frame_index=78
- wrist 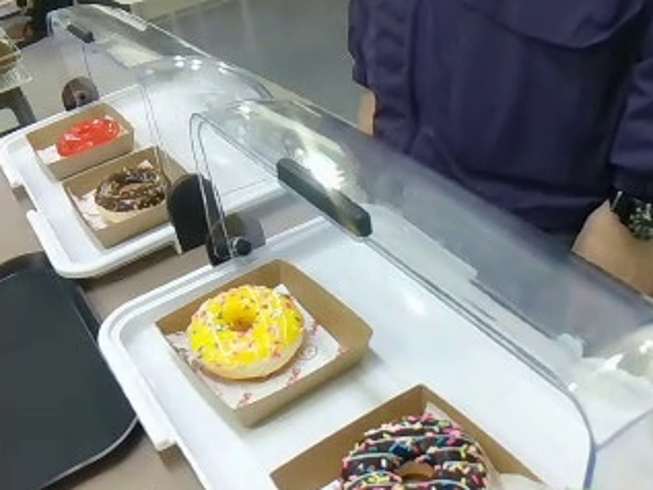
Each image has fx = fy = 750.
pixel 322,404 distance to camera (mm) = 552
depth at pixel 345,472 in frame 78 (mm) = 456
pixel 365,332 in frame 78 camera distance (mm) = 574
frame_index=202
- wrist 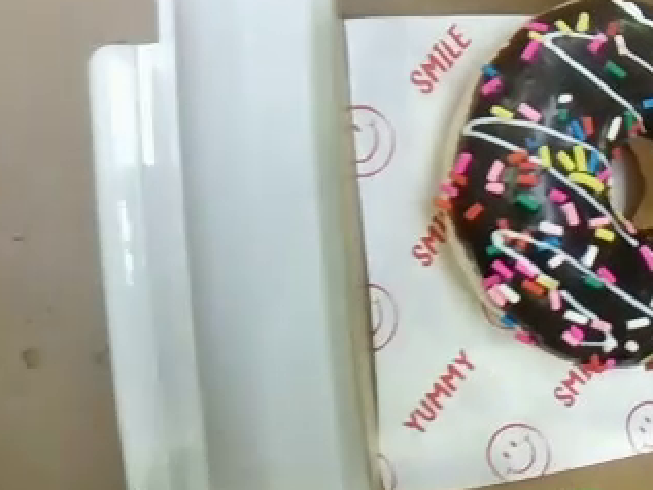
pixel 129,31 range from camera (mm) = 176
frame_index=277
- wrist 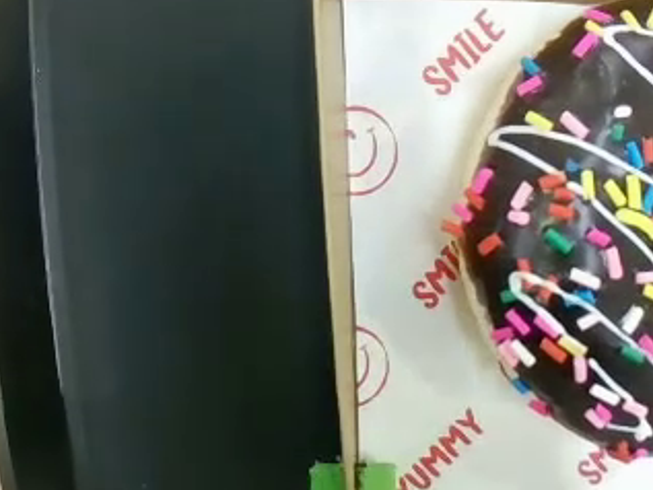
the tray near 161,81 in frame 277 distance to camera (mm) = 156
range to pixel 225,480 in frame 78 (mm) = 501
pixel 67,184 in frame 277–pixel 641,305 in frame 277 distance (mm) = 121
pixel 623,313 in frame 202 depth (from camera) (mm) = 164
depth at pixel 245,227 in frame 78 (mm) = 674
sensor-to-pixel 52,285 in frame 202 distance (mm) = 177
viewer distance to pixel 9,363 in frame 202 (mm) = 176
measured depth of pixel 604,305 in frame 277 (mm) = 118
